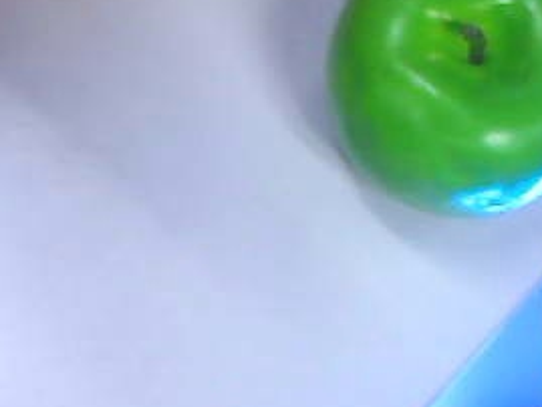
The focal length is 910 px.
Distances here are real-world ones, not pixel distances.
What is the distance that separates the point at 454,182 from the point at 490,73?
3.0 cm

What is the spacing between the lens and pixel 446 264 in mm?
281

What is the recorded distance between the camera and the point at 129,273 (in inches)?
10.58

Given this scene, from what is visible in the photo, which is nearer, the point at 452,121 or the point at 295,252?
the point at 452,121

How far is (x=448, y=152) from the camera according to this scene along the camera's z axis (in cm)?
22.4

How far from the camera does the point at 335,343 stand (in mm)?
271

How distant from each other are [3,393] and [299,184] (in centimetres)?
9.6

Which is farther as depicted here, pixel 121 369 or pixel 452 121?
pixel 121 369

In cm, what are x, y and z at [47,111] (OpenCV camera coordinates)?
(-6.3, -2.7, 27.7)

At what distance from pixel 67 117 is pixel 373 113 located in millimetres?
95

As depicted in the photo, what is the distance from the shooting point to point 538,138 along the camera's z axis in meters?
0.223

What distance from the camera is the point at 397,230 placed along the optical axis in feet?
0.924

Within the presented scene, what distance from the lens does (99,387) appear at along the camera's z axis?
10.28 inches

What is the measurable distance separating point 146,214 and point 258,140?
0.040m

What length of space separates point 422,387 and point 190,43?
12.6 cm

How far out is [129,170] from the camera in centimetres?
27.5

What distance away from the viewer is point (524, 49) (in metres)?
0.227

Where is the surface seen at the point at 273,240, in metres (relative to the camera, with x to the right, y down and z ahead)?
(0.001, 0.011, 0.276)

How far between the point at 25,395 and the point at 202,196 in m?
0.069

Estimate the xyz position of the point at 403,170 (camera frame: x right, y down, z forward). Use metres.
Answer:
(0.034, -0.008, 0.233)
